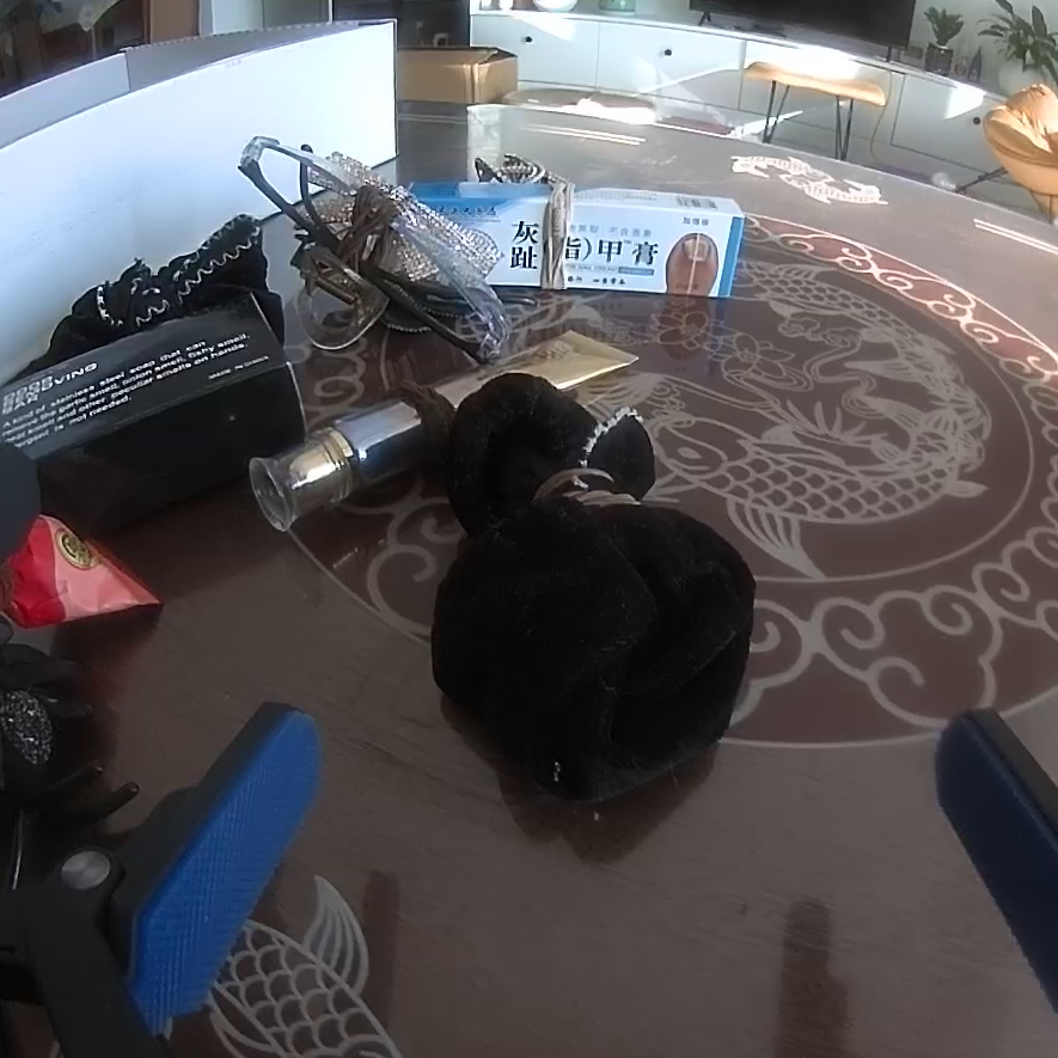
Between the blue-and-white ointment carton seen at [622, 256] and the black velvet pouch seen at [597, 622], the distance is 8.0 inches.
The breadth of the black velvet pouch is about 2.6 inches.
The scene depth at the black velvet pouch is 5.3 inches.
The camera sees the dark glossy table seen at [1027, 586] at a depth of 7.7 inches.
As far as I can tell, the blue-and-white ointment carton is 11.6 inches from the camera.
